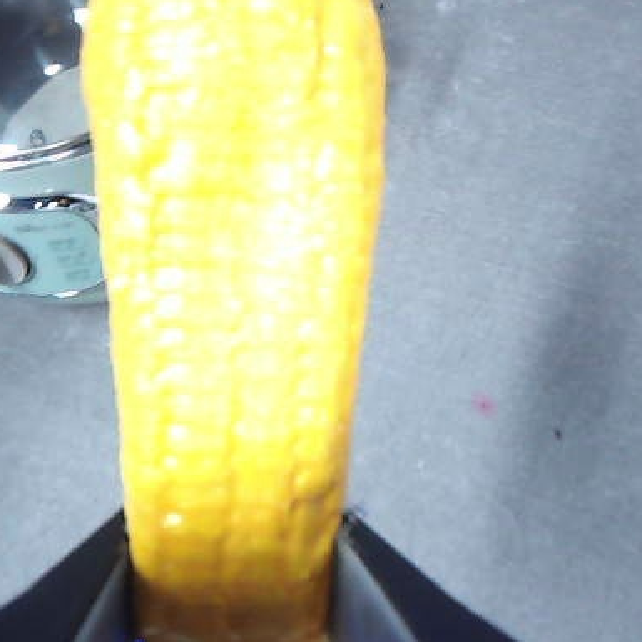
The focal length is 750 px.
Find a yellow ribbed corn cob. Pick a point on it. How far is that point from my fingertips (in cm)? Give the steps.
Where the fingertips would meet: at (243, 524), depth ≈ 13.4 cm
Yellow ribbed corn cob: at (236, 89), depth ≈ 10.2 cm
Forward = object depth - fingertip depth = 10.2 - 13.4 = -3.2 cm
Right of the fingertips ≈ -0.1 cm
Down from the fingertips ≈ -6.5 cm
Straight-line distance = √(forward² + right² + down²) = √((-3.2)² + (-0.1)² + (-6.5)²) = 7.2 cm
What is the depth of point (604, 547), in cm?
35.0
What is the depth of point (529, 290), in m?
0.40
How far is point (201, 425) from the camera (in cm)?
11.7
